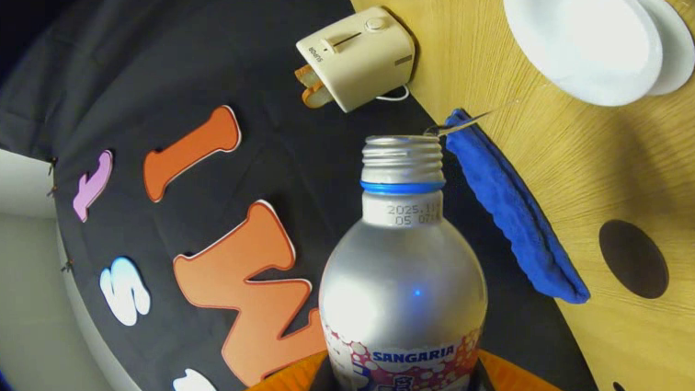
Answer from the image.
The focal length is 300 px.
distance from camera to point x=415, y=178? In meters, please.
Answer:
roughly 0.089m
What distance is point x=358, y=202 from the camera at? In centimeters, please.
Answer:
roughly 56.4cm
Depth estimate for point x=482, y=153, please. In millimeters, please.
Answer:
roughly 370mm
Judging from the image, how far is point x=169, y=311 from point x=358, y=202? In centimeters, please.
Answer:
roughly 57.3cm
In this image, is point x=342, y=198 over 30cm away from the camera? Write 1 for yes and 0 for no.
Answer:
1
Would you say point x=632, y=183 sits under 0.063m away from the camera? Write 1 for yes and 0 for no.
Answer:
0
